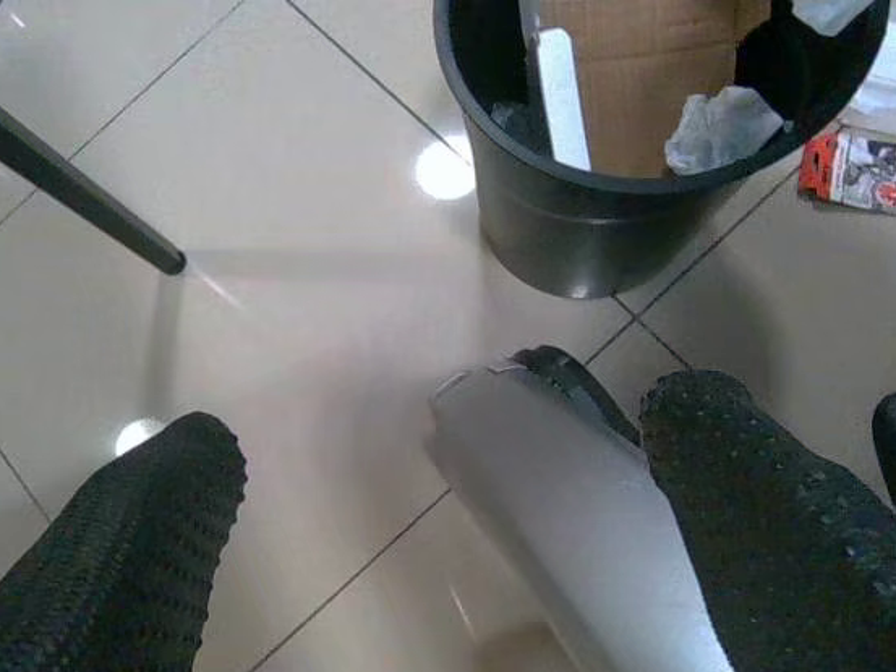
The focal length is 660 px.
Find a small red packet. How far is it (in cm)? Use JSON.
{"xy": [849, 169], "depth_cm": 60.1}
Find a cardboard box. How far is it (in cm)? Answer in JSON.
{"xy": [648, 55], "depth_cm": 47.5}
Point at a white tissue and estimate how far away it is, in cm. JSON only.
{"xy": [725, 128], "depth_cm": 44.8}
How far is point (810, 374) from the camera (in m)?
0.586
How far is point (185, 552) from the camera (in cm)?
7.9
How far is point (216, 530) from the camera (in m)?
0.093
